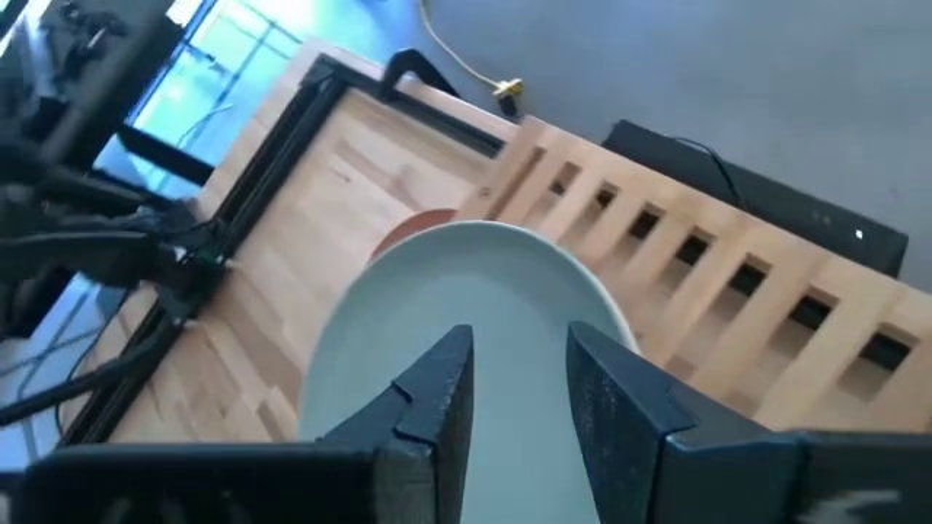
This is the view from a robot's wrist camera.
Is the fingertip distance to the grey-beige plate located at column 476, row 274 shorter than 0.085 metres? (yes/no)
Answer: No.
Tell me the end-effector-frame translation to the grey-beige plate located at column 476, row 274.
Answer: Left by 0.010 metres, then down by 0.038 metres, then forward by 0.139 metres.
